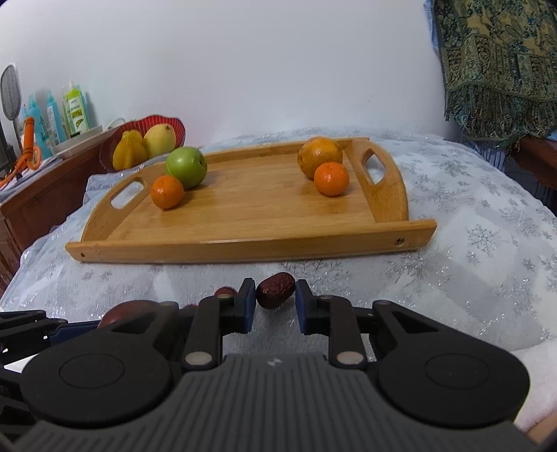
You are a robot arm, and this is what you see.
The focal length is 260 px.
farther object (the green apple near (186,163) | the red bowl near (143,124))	the red bowl
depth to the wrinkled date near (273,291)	14.1 cm
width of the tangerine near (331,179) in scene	3.6 cm
